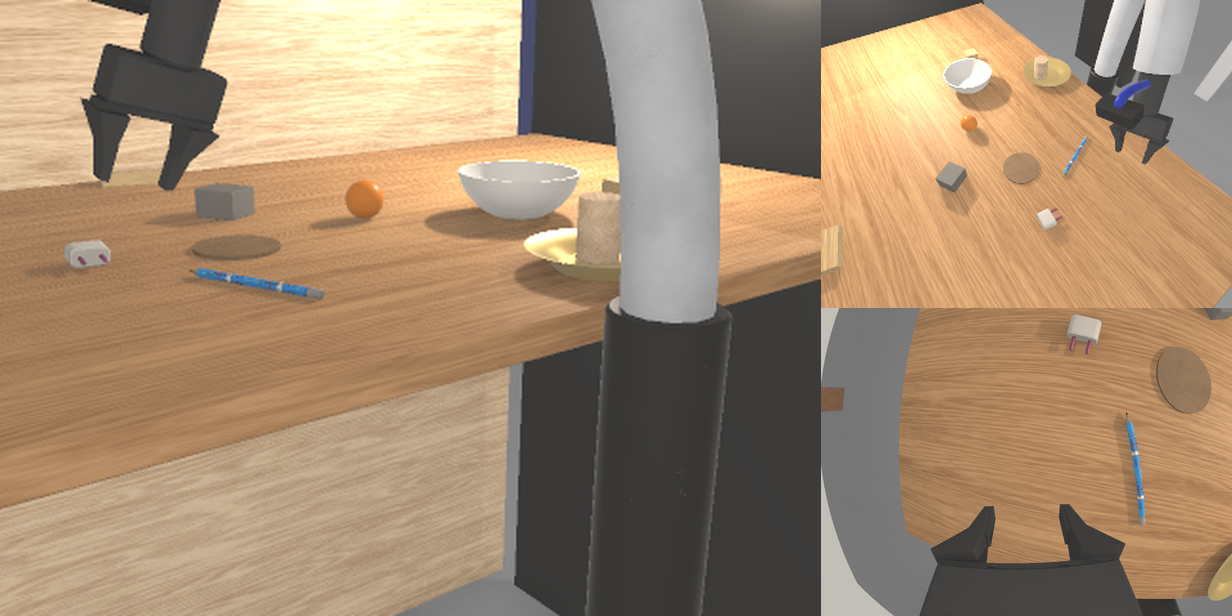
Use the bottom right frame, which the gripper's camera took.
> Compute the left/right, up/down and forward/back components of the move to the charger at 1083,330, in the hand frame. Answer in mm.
65 mm to the right, 150 mm up and 107 mm forward
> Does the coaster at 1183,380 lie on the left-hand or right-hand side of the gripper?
right
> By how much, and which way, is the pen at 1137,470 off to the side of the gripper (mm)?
128 mm to the right
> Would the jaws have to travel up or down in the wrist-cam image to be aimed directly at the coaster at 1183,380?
up
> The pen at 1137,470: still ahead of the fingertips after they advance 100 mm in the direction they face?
no
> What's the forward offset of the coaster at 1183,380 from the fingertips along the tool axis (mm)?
78 mm
